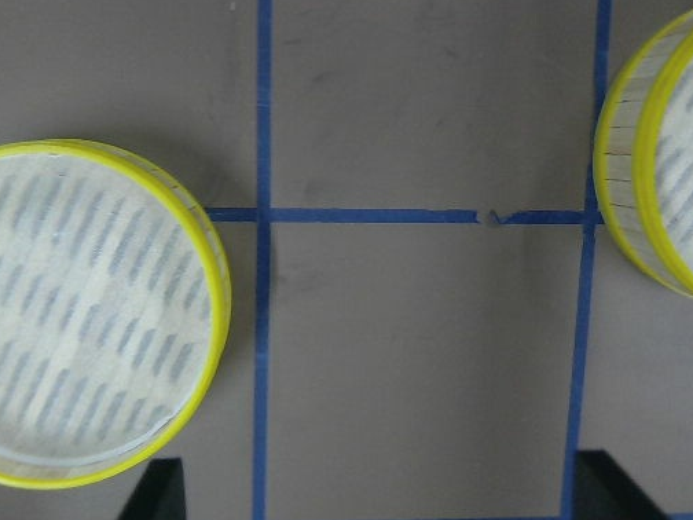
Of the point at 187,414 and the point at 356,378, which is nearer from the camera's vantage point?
the point at 187,414

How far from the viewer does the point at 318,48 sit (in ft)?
1.425

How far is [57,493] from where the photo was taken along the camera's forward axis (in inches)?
18.78

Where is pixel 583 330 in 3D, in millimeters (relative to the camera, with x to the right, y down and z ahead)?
(179, 53, 486)

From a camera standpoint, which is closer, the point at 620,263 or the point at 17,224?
the point at 17,224

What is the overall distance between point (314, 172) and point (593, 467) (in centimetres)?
33.7

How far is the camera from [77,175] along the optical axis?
1.345ft

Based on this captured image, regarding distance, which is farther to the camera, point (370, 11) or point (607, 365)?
point (607, 365)

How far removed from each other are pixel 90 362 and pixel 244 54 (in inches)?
9.34

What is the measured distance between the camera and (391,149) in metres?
0.451

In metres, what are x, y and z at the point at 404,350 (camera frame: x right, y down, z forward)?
(0.043, 0.067, 0.478)

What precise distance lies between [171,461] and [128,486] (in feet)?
1.254

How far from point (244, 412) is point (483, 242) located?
21.7cm

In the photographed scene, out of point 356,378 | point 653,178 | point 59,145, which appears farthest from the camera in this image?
point 356,378

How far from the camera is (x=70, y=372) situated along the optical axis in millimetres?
436

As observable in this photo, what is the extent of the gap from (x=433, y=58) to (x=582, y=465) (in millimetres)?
352

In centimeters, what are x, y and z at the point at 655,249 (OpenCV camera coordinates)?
(20.2, -0.7, 42.0)

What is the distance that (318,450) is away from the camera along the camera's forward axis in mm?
487

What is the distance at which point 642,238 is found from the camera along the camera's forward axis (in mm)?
429

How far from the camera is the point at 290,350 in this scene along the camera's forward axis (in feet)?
1.547

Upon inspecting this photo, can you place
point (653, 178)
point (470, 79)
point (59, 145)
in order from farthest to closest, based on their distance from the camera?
point (470, 79) > point (653, 178) > point (59, 145)

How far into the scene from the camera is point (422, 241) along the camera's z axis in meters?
0.464

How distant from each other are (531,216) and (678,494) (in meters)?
0.257
